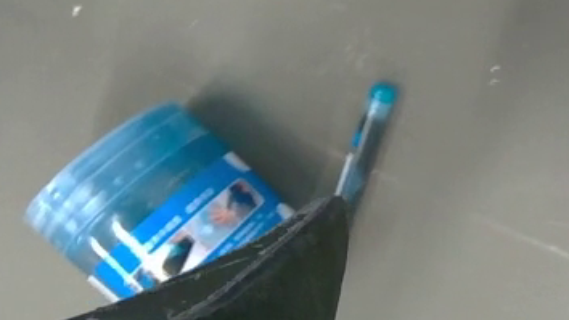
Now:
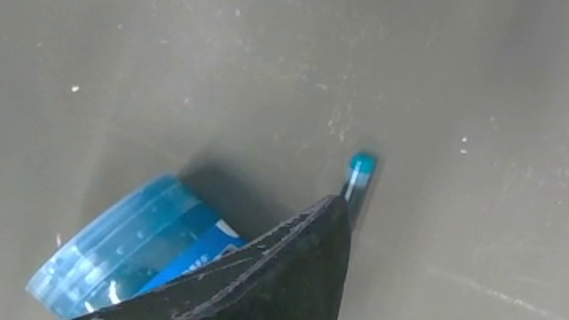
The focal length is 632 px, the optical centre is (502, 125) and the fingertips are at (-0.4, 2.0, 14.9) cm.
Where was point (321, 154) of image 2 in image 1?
[337, 82]
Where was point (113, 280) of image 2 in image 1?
[112, 212]
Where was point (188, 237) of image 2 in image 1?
[192, 169]
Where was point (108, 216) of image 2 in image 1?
[105, 143]
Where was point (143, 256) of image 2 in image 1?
[143, 188]
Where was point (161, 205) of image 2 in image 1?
[163, 133]
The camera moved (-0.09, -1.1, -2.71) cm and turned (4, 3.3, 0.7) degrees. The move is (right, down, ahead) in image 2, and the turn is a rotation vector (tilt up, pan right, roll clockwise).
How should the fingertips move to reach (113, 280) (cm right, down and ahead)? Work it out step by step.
In image 1: (112, 212)
Lens distortion: small
Corrected for the turn = (112, 212) rotated by (-4, -3.3, -0.7) degrees = (56, 267)
Disparity in x = 56 − 113 = -57 px
Pixels from centre = 56 − 502 = -446 px
Depth = (focal length × move right − pixels from centre × move ahead) / disparity = (632 × (-0.09) − (-446) × (-2.71)) / (-57) = (-56.88 − 1208.66) / (-57) = -1265.54 / (-57) = 22.2 cm
Right of the camera ≈ -13.8 cm
Down from the camera ≈ 5.5 cm
Offset = (right, down, depth) − fingertips = (-13.8, 5.5, 22.2) − (-0.4, 2.0, 14.9) = (-13.4, 3.5, 7.3) cm
If I closed now, would that point be between the fingertips? no
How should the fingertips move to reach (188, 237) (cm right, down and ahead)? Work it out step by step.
In image 1: (192, 169)
Lens distortion: small
Corrected for the turn = (192, 169) rotated by (-4, -3.3, -0.7) degrees = (144, 220)
Disparity in x = 144 − 188 = -44 px
Pixels from centre = 144 − 502 = -358 px
Depth = (focal length × move right − pixels from centre × move ahead) / disparity = (632 × (-0.09) − (-358) × (-2.71)) / (-44) = (-56.88 − 970.18) / (-44) = -1027.06 / (-44) = 23.3 cm
Right of the camera = (x − centre x) × depth / focal length = (188 − 502) × 23.3 / 632 = -11.6 cm
Down from the camera = (y − centre y) × depth / focal length = (237 − 125) × 23.3 / 632 = 4.1 cm
Offset = (right, down, depth) − fingertips = (-11.6, 4.1, 23.3) − (-0.4, 2.0, 14.9) = (-11.2, 2.1, 8.4) cm
If I closed now, would that point be between the fingertips? no
